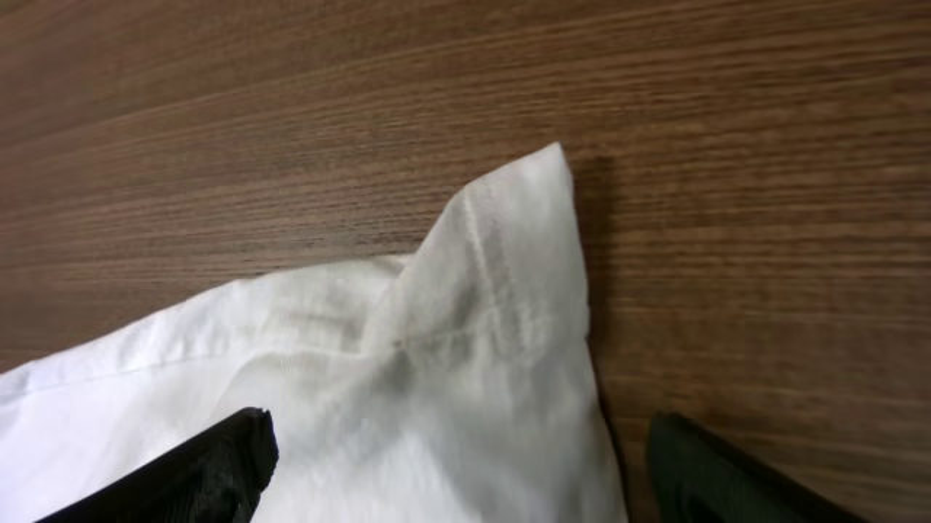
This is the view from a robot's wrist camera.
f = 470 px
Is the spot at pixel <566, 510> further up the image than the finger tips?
No
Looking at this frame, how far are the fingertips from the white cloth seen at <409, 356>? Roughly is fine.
About 4 cm
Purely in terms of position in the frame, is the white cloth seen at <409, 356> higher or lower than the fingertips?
Higher
